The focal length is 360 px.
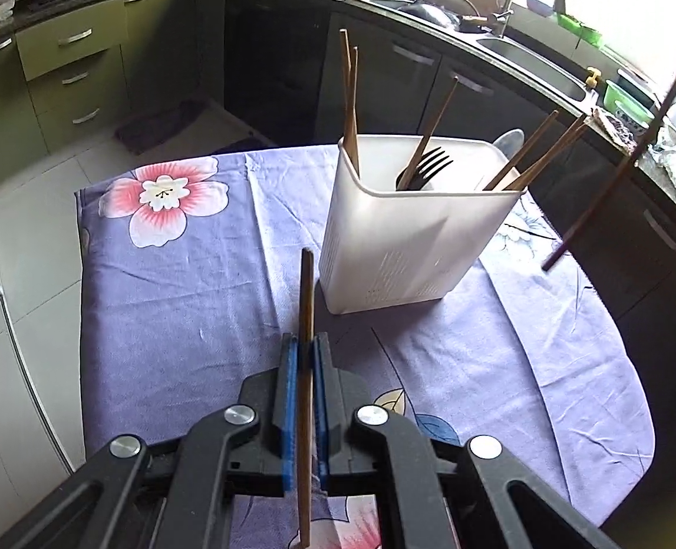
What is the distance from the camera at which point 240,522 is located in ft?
0.73

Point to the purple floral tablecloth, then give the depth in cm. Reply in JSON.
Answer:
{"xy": [188, 307], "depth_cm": 32.1}

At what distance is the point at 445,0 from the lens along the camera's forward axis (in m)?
1.04

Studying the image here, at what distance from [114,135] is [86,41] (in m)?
0.62

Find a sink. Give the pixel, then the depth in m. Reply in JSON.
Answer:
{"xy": [536, 59], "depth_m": 0.948}

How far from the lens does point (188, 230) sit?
14.71 inches

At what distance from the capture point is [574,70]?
94.9 cm

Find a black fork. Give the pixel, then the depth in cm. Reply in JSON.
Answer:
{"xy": [427, 168], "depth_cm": 27.2}

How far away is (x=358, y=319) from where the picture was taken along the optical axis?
0.35m

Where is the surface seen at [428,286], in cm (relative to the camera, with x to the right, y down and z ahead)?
(8.7, 1.2, 34.1)

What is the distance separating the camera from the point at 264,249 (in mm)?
374

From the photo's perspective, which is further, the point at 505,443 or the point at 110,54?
the point at 110,54

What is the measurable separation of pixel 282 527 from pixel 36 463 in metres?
1.02

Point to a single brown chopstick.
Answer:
[306,295]

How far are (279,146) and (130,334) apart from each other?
4.579 feet

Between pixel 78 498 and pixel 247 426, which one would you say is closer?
pixel 78 498

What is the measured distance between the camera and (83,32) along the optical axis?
928 mm

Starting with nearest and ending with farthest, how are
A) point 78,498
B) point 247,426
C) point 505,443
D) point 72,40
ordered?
1. point 78,498
2. point 247,426
3. point 505,443
4. point 72,40

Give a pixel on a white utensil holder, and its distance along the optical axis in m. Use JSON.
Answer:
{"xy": [404, 236], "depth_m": 0.257}

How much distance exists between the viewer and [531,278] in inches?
16.69

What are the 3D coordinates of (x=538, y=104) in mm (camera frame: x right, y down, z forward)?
(493, -394, 703)

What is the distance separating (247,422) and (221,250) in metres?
0.31
